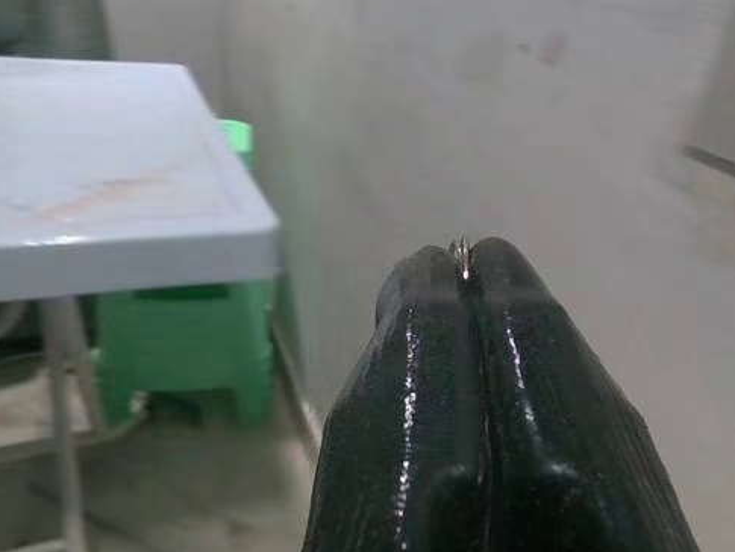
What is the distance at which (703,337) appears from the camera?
0.33 meters

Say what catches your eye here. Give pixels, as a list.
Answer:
- green stool (178, 341)

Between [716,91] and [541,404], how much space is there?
1.030ft

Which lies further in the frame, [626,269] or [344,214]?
[344,214]

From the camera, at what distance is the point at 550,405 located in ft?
0.20

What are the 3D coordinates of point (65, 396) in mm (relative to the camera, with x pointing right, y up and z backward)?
(-403, -160, -871)

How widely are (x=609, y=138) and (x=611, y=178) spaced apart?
0.03 meters

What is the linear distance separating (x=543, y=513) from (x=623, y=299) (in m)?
0.36

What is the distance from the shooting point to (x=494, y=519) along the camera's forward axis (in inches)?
2.48

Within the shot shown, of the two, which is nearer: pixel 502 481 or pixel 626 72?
pixel 502 481

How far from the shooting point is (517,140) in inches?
19.01

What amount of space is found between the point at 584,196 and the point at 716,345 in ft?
0.44

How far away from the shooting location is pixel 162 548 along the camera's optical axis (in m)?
1.00

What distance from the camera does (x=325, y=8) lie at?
916 millimetres

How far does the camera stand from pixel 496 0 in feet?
1.61

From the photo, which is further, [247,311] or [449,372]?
[247,311]

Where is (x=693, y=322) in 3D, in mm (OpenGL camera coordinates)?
(183, -26, -337)

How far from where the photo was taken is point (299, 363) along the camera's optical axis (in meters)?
1.24
